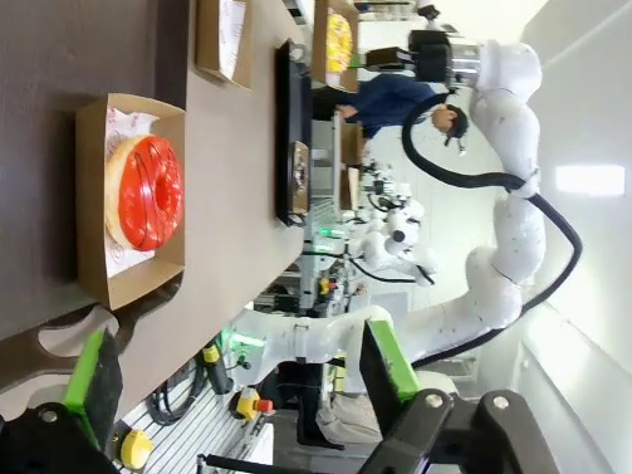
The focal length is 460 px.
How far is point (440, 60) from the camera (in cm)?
66.7
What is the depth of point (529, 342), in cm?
355.1
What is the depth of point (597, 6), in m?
2.231
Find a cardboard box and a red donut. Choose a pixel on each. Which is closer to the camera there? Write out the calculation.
Cardboard box: pixel (92, 123), depth ≈ 28.2 cm
Red donut: pixel (142, 170), depth ≈ 32.9 cm
Comparison: 28.2 < 32.9
Closer to the camera: cardboard box
